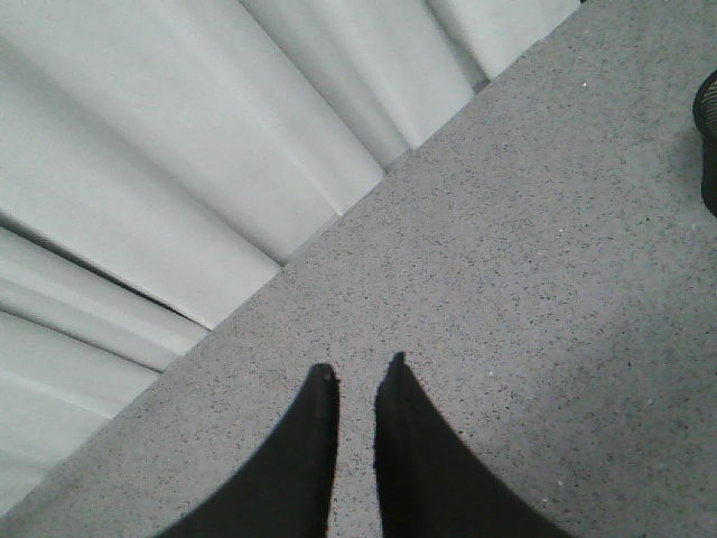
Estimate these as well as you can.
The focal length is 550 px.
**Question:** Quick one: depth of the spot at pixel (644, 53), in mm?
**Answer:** 536 millimetres.

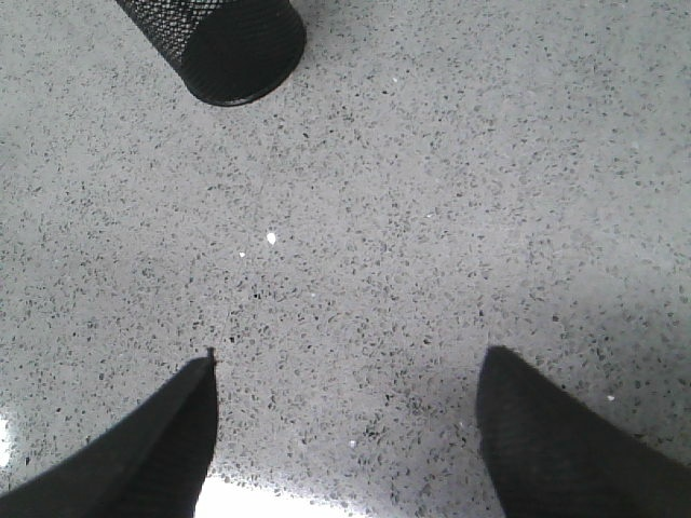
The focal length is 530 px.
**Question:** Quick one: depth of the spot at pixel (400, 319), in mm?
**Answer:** 246 millimetres.

